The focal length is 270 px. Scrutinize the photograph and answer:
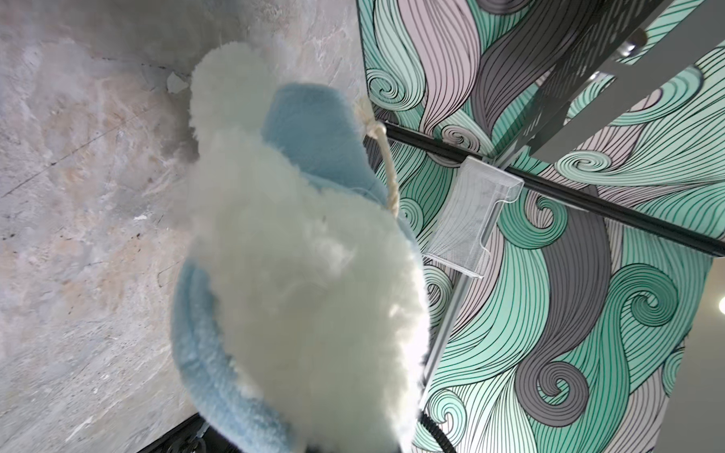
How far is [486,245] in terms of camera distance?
0.779m

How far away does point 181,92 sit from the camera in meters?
0.229

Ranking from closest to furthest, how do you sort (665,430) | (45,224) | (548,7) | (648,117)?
(45,224) < (548,7) < (648,117) < (665,430)

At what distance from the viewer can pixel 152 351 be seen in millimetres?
297

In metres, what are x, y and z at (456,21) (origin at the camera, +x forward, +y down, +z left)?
(0.495, -0.337, -0.163)

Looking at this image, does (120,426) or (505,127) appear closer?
(120,426)

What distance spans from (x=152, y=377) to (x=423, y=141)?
31.87 inches

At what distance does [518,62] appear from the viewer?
517mm

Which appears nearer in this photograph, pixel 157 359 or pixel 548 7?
pixel 157 359

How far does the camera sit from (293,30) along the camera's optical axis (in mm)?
340

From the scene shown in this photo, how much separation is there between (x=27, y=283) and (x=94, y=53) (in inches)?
5.93

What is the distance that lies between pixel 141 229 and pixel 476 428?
862 millimetres

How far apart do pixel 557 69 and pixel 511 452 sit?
0.825 meters

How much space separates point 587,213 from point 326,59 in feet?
2.599

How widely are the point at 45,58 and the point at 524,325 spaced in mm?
932

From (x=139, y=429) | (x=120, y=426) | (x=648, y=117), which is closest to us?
(x=120, y=426)

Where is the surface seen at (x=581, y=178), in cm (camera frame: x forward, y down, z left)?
(73.1, -11.5, -55.9)

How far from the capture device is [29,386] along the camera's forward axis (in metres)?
0.190

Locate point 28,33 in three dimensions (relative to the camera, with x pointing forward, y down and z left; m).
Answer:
(0.137, -0.097, 0.179)

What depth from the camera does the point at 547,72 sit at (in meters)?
0.510

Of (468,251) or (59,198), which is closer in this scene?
(59,198)

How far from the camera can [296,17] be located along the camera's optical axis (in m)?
0.338

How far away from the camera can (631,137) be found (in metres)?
0.569
